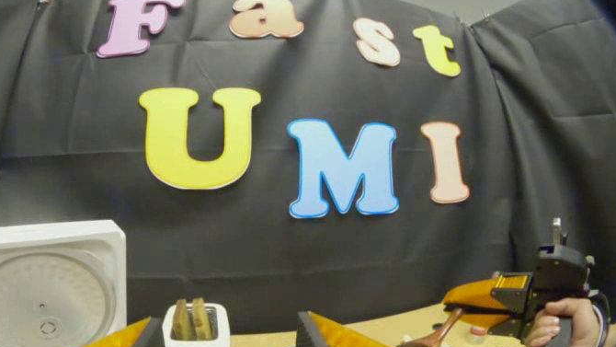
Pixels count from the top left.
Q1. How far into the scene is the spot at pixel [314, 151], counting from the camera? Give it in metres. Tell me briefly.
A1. 0.864 metres.

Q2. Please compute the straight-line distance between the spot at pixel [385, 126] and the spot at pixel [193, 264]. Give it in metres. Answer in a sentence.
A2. I get 0.763 metres.

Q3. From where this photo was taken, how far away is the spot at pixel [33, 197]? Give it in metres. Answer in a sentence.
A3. The spot at pixel [33, 197] sits about 0.584 metres away.

